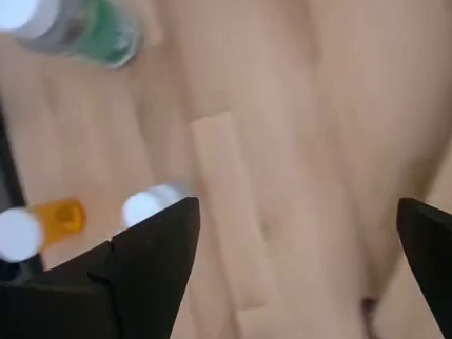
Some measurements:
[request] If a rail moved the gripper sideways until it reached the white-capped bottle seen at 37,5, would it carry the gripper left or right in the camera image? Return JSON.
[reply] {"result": "left"}
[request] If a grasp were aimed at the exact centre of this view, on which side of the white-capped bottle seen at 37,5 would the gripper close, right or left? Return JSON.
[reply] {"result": "right"}
